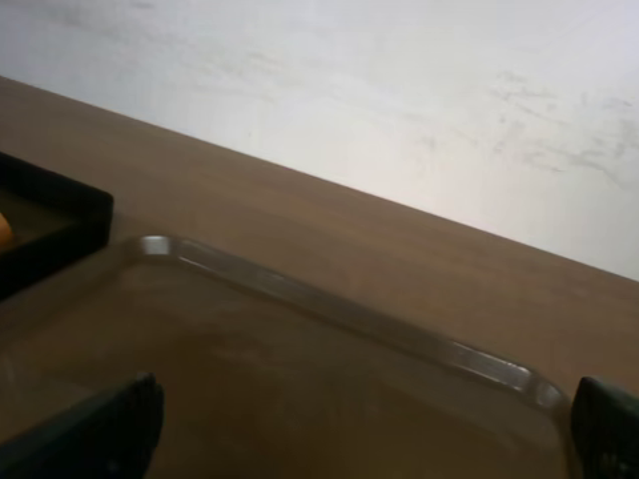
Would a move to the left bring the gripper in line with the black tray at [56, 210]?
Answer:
yes
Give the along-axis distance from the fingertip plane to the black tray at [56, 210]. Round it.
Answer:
0.32 m from the fingertips.
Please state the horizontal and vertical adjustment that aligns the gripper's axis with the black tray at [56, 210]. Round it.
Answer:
It's 0.30 m to the left and 0.08 m down.
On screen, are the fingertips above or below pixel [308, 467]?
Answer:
In the camera image, the fingertips are above pixel [308, 467].
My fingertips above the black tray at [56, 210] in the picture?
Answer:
No.
